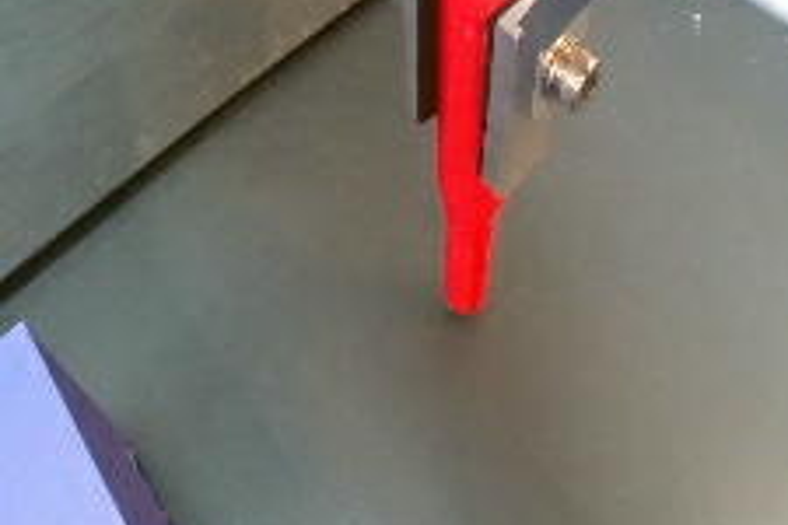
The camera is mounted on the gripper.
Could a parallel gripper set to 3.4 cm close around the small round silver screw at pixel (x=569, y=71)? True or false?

True.

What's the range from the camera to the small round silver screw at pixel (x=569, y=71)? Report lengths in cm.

~12 cm.

